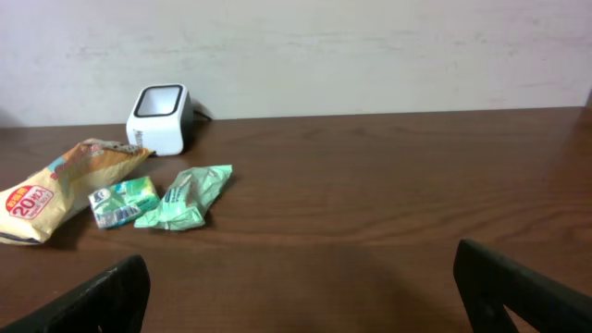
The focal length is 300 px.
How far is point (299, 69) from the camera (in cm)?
56.0
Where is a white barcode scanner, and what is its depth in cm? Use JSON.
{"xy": [161, 117], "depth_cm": 47.7}
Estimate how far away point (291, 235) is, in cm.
32.8
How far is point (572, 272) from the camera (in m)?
0.270
